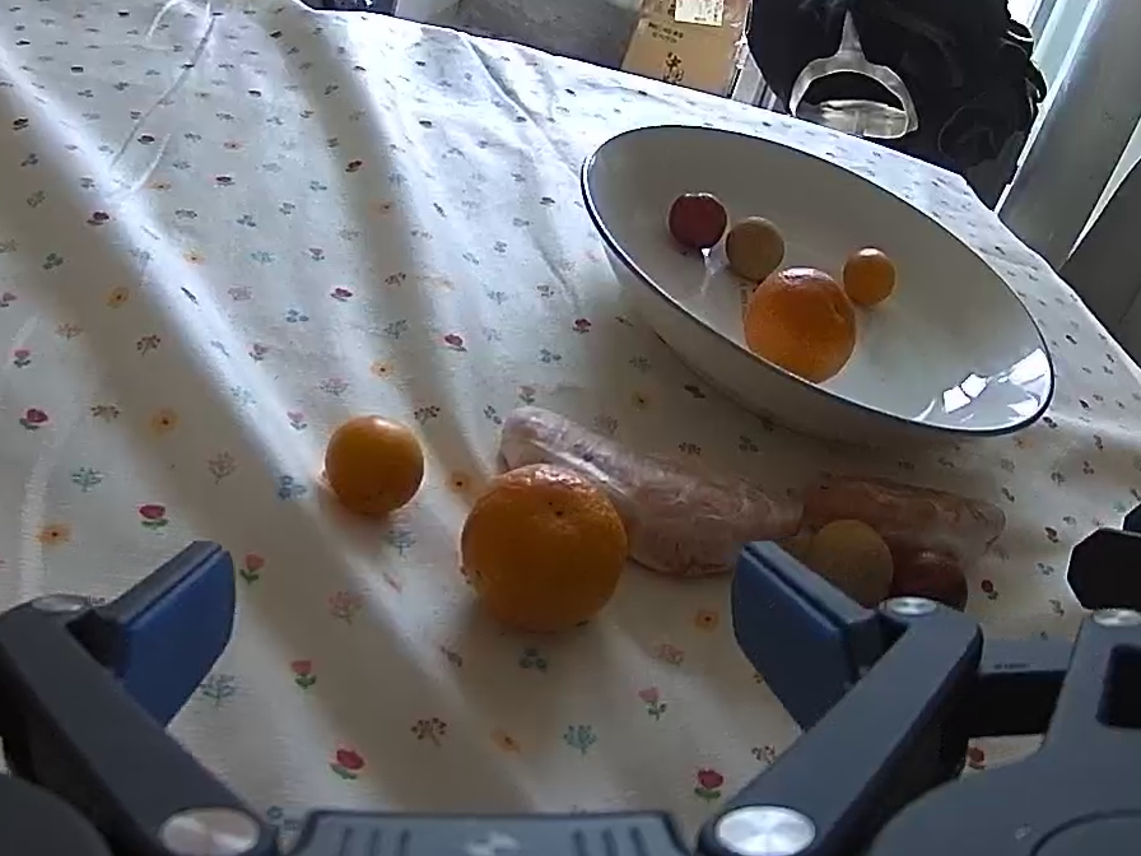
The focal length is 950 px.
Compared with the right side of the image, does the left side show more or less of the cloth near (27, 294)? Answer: more
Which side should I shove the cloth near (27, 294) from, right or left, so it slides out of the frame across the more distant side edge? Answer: left
